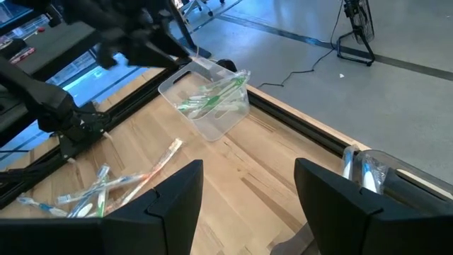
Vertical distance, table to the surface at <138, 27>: 243mm
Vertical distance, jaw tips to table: 264mm
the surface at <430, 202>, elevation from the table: 39mm
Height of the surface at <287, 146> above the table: 0mm
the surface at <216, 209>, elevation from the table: 0mm
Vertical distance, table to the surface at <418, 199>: 33mm
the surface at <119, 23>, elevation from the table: 260mm
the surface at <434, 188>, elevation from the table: 65mm
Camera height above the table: 357mm
